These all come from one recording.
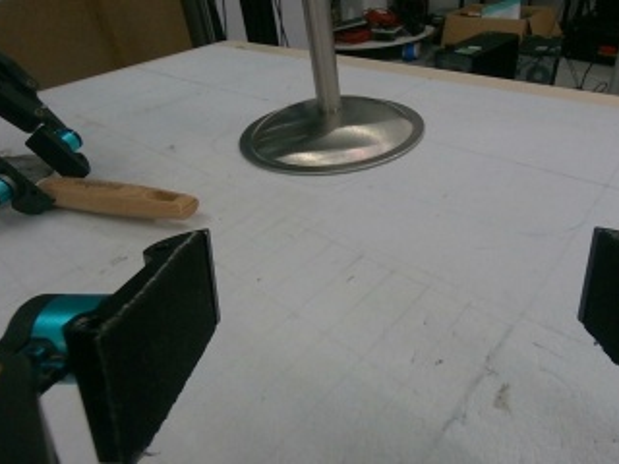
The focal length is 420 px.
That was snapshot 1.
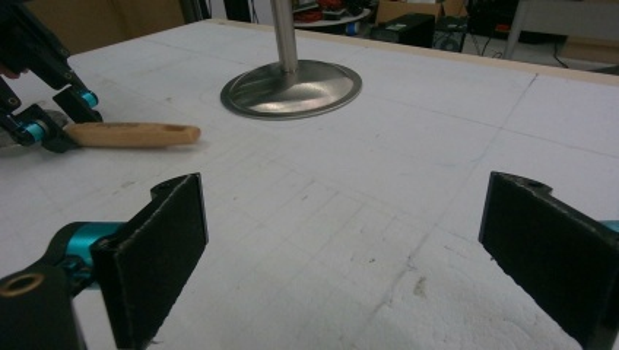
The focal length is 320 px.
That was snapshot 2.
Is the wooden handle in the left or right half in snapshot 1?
left
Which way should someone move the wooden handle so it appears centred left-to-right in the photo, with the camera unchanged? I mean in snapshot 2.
right
